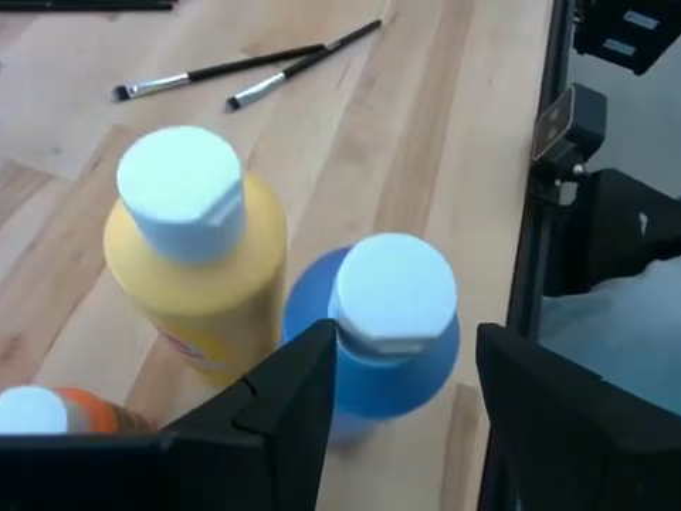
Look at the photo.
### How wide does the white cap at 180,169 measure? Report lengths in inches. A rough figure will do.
roughly 1 in

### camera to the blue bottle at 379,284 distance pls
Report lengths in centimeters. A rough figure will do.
roughly 11 cm

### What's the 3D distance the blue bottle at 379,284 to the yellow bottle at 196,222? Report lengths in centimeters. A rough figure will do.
roughly 4 cm

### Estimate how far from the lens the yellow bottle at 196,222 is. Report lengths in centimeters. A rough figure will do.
roughly 10 cm

